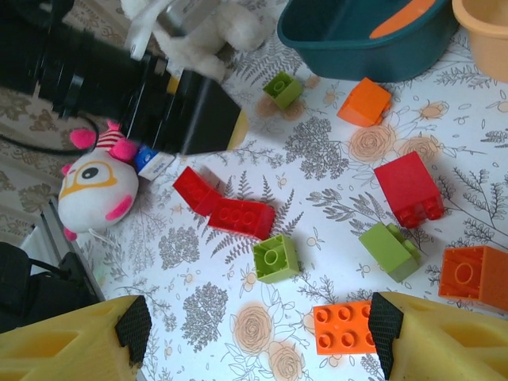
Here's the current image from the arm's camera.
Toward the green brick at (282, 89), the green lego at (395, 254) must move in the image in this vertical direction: up.
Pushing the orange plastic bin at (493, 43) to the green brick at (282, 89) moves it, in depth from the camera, farther
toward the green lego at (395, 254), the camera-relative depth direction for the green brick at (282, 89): closer
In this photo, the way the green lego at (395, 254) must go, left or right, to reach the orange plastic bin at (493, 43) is right.
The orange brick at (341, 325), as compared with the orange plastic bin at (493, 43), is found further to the left in the image.
